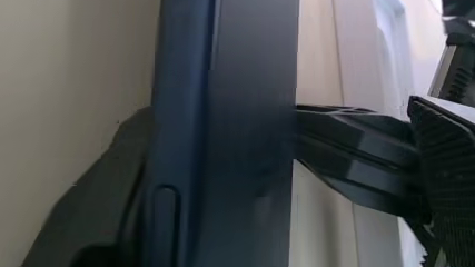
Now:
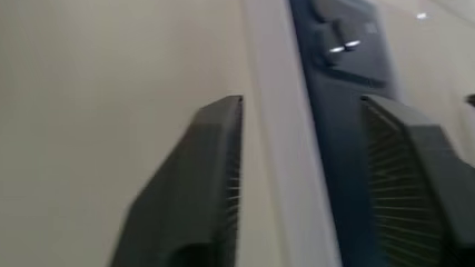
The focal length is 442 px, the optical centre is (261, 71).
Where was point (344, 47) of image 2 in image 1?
moved
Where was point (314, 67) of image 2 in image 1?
moved
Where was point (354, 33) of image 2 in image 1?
moved
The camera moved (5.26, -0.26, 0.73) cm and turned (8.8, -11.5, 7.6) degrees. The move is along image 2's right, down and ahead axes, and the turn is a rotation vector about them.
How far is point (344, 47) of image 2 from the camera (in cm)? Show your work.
Match in image 1: it moved, so can't triangulate
Depth ≈ 19.3 cm
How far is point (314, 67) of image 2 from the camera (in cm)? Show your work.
Match in image 1: it moved, so can't triangulate
Depth ≈ 17.2 cm
